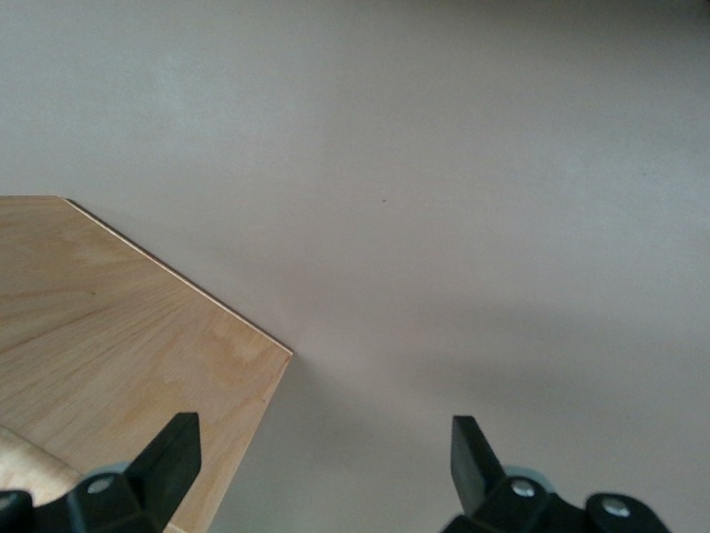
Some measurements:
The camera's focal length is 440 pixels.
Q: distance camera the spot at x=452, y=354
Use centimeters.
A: 57.9 cm
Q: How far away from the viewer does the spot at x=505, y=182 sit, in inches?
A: 20.3 in
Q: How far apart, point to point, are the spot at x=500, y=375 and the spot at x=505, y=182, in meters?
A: 0.251 m
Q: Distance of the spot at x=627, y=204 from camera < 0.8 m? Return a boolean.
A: true
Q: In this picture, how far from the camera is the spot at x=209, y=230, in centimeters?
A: 56.9 cm
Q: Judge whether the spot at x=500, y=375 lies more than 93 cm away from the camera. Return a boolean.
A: false
